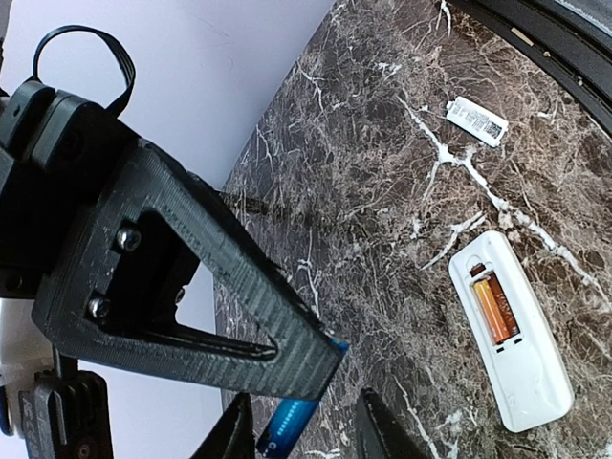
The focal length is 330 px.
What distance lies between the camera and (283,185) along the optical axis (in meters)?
0.515

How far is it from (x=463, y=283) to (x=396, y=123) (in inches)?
7.23

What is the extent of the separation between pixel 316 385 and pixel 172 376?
3.7cm

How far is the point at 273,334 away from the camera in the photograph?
0.075 m

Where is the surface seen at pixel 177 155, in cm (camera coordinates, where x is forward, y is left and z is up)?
(82.4, 32.3, 20.2)

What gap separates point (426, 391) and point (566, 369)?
11.5 centimetres

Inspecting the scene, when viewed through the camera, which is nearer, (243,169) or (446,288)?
(446,288)

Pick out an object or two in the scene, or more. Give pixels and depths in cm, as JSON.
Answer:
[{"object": "desk", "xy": [382, 191], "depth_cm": 31.8}]

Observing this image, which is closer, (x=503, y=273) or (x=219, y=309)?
(x=503, y=273)

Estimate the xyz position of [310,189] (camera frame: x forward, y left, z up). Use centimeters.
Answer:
(44.2, -1.7, 5.5)

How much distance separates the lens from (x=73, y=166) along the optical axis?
0.217ft

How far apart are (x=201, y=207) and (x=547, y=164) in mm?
219

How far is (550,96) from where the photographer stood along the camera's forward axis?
0.565 ft

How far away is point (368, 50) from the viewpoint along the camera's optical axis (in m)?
0.376

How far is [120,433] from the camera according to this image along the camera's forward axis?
0.482 meters

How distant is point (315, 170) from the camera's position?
0.439 meters

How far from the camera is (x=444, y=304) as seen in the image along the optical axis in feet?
0.765
